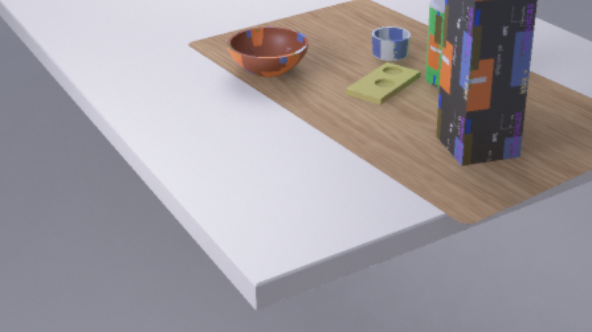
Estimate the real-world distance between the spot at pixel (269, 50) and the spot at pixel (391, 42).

16.2 cm

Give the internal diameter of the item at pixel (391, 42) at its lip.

4.6 cm

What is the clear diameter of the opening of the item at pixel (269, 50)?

9.7 cm

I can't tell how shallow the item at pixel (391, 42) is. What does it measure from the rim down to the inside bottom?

2.5 cm

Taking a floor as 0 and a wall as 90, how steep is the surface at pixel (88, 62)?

0 degrees

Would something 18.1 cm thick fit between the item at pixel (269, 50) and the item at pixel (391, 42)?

no

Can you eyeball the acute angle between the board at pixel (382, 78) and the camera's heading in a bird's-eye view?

36 degrees

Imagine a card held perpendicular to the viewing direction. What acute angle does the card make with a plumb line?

31 degrees

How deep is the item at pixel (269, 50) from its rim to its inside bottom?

3.7 cm

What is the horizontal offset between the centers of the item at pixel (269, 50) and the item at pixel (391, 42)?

17.3 cm

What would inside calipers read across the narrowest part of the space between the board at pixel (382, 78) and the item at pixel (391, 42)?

2.2 cm

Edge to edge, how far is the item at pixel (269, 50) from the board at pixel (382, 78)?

7.4 cm

